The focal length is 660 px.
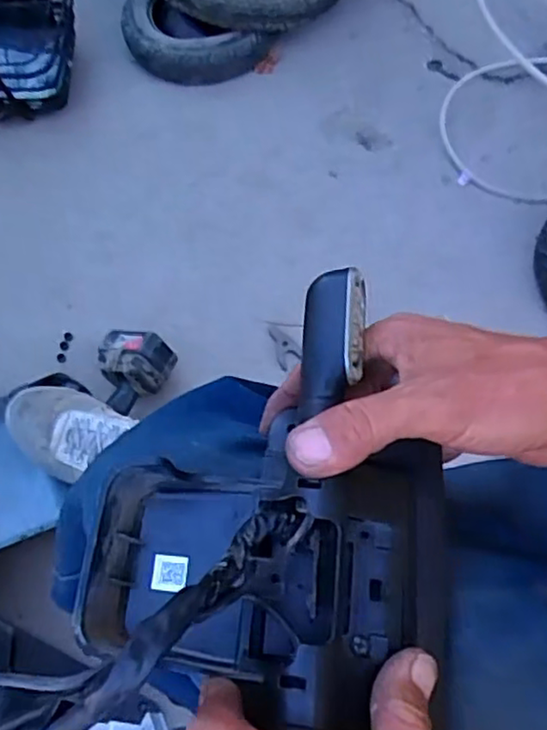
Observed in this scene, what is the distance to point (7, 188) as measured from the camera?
1.11m

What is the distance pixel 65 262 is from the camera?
42.54 inches

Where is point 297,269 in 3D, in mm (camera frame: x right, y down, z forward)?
(41, -166, 1139)

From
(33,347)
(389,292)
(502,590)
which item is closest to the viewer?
(502,590)

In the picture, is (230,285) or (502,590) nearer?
(502,590)

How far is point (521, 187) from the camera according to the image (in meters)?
1.15

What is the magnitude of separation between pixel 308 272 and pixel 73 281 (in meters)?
0.40

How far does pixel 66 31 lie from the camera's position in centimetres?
122.6

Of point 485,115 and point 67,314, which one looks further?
point 485,115

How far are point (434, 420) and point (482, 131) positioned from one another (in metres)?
1.06

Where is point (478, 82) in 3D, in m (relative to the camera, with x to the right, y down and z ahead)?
(0.387, -0.534, 1.227)

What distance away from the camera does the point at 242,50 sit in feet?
3.97

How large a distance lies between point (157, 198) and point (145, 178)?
0.159 feet

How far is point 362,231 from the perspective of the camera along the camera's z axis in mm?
1178

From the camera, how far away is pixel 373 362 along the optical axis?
0.32 m

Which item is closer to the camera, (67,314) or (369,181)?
(67,314)

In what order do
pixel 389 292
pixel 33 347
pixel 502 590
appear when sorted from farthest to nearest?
pixel 389 292 → pixel 33 347 → pixel 502 590

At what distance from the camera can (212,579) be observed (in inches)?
9.80

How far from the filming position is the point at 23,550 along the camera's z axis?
34.47 inches

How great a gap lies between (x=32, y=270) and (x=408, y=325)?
0.91 meters

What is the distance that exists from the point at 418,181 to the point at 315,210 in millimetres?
193

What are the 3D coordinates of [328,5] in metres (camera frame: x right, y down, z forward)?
(0.109, -0.707, 1.263)

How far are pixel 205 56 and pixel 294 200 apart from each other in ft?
1.07
